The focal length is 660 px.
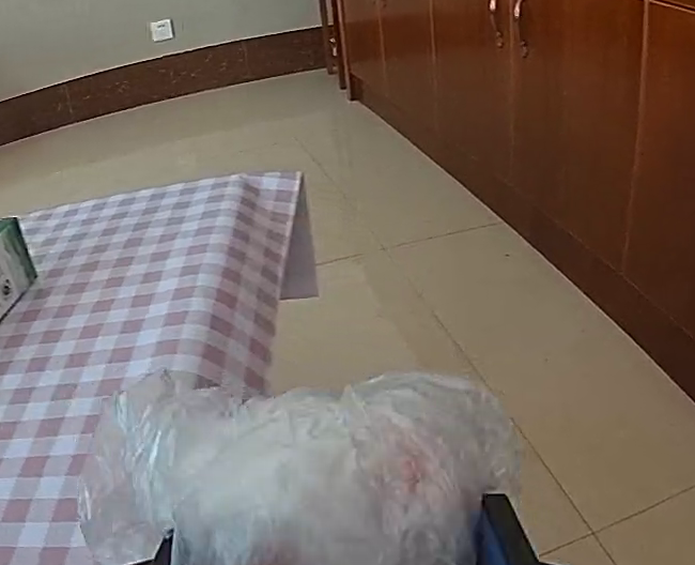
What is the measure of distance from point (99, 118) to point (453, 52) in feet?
5.690

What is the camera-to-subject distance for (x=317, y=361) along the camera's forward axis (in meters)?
1.086

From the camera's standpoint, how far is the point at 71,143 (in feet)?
7.690

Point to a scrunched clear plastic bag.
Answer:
(313, 503)

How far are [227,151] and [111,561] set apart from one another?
6.507ft

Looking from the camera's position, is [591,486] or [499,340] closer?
[591,486]

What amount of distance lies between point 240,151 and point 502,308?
1125mm

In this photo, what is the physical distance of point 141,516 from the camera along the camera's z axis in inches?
3.94

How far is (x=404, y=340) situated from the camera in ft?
3.635

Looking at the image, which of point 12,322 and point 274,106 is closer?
point 12,322

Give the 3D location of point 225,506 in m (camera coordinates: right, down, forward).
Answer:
(-0.019, 0.034, 0.094)

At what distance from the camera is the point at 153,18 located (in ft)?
8.094

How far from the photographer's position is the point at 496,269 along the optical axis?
126.9 cm

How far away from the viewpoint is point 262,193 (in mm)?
569

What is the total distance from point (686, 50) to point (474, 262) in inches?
25.51

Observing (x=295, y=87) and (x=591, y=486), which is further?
(x=295, y=87)

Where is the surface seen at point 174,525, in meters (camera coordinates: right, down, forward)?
(-0.027, 0.038, 0.095)

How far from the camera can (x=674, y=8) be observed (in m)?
0.733
